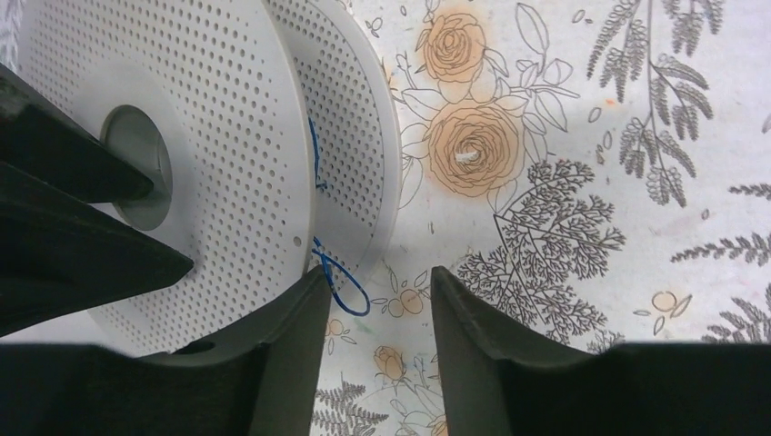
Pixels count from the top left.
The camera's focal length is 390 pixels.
The remaining forward travel before the fingers are even with the white perforated plastic spool located at (185,59) is 52 millimetres.
The lateral correction needed for the white perforated plastic spool located at (185,59) is to the left.
